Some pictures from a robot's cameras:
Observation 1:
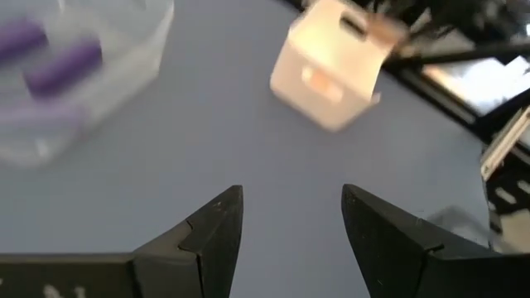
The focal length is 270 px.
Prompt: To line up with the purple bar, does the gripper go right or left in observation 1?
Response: Left

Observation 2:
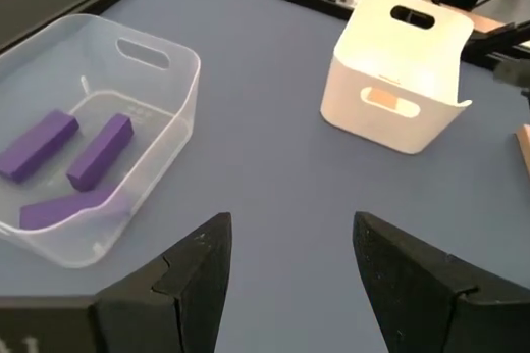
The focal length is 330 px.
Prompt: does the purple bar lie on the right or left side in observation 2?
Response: Left

